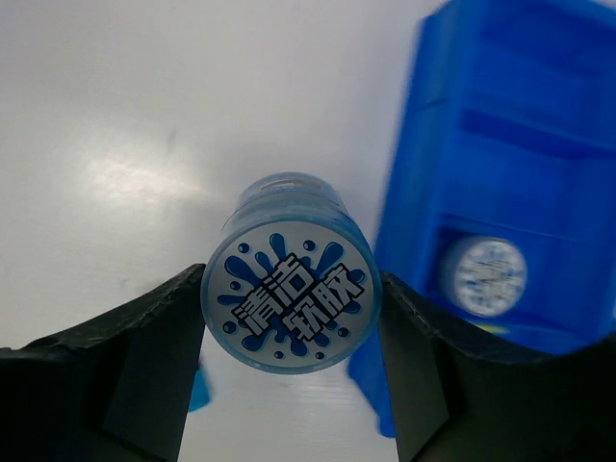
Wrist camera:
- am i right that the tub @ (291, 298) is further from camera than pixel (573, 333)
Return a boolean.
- False
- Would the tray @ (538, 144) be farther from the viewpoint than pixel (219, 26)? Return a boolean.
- True
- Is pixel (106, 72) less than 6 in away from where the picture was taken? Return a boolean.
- False
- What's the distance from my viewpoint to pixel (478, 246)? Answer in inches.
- Roughly 11.6 in
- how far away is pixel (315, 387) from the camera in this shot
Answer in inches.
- Roughly 14.0 in
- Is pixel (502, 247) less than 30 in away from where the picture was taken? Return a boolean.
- True
